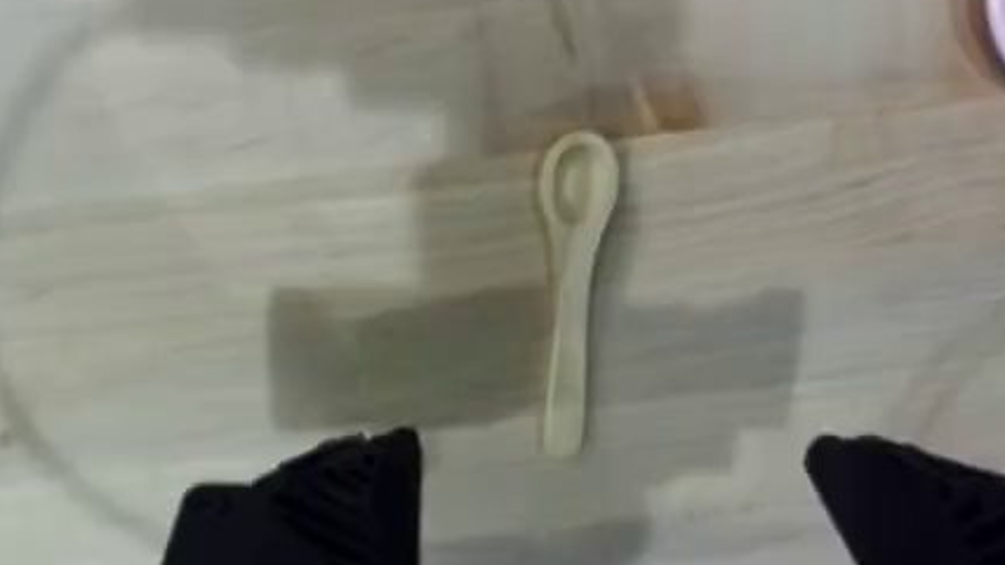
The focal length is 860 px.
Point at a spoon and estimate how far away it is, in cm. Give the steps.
Pixel: (573, 283)
Edge pixels: (578, 130), (578, 453)
Span in the image = 453 - 130 = 323 px
Physical span ≈ 11.2 cm
Depth = focal length × physical span / span in the image = 860 × 11.2 / 323 = 29.8 cm
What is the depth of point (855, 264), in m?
0.298
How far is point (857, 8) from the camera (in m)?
0.272
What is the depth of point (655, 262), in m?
0.294
